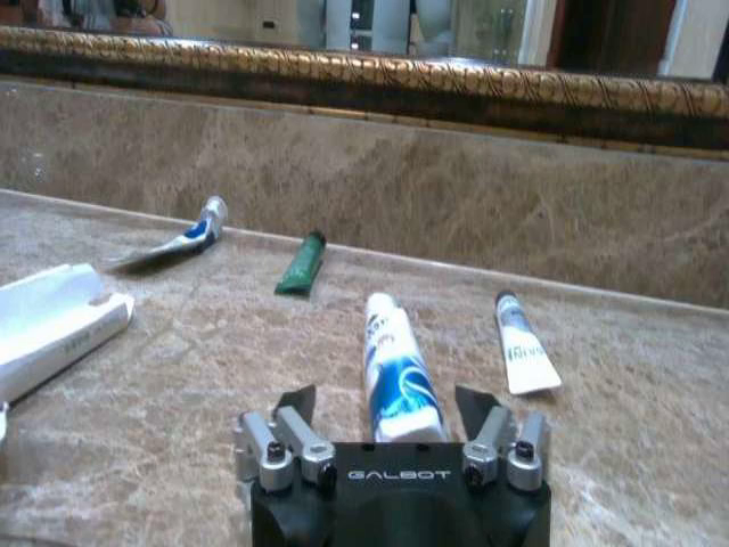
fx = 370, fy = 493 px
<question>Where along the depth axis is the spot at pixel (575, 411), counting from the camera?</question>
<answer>0.253 metres</answer>
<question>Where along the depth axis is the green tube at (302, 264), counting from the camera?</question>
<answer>0.378 metres</answer>
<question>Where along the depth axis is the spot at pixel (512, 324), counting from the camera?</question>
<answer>0.307 metres</answer>
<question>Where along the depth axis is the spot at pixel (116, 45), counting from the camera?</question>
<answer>0.476 metres</answer>
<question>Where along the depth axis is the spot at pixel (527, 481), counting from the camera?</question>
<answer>0.120 metres</answer>
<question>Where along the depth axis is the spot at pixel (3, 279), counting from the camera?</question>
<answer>0.337 metres</answer>
